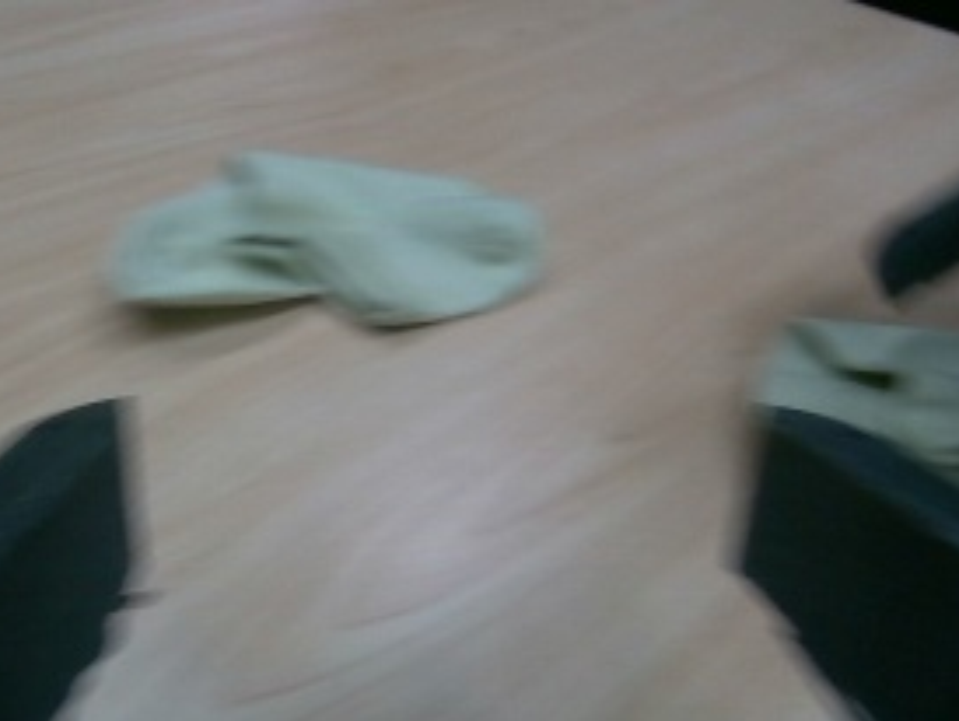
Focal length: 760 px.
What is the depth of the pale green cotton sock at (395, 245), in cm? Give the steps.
Physical size ≈ 12.7 cm
Edges: (135, 222), (539, 258)
Size in the image = √((539 - 135)² + (258 - 222)²) = 406 px
Distance = focal length × physical size / size in the image = 760 × 12.7 / 406 = 23.8 cm
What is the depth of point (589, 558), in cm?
17.5
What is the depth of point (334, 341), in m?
0.225
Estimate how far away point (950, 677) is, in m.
0.062
